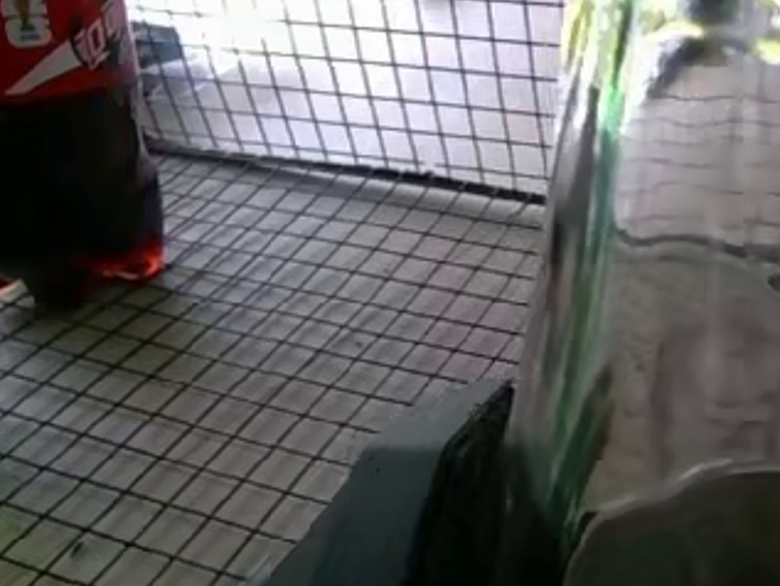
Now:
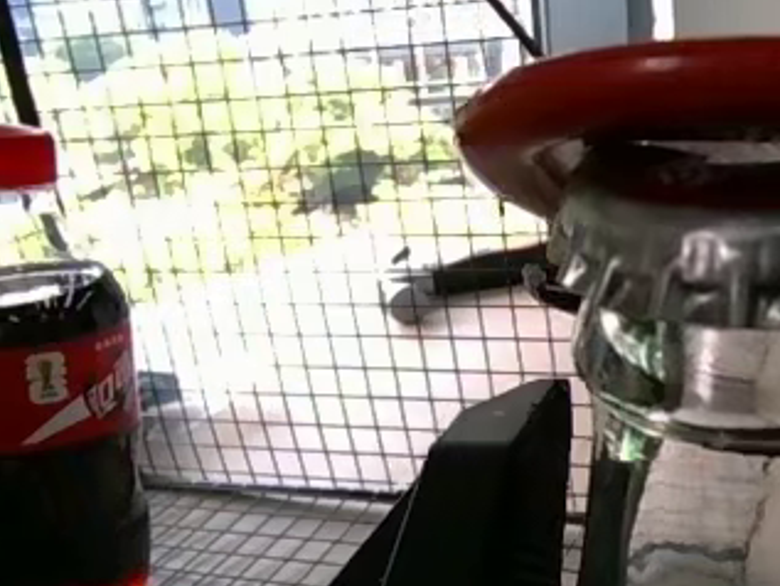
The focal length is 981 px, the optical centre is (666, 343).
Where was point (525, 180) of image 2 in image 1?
moved
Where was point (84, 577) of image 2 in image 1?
[95, 244]
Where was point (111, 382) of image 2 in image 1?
[101, 29]
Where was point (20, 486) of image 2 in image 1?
[12, 141]
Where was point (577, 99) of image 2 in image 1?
moved
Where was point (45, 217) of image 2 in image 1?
out of view
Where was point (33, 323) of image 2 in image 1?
out of view
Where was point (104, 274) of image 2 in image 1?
out of view
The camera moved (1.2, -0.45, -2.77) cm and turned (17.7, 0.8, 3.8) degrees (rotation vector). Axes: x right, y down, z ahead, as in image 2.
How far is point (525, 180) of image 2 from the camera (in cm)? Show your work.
In image 1: it moved, so can't triangulate
Depth by eye ≈ 7.7 cm
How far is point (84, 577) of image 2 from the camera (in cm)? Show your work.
In image 1: (95, 244)
Lens distortion: too large to triangulate
Depth by eye ≈ 30.3 cm
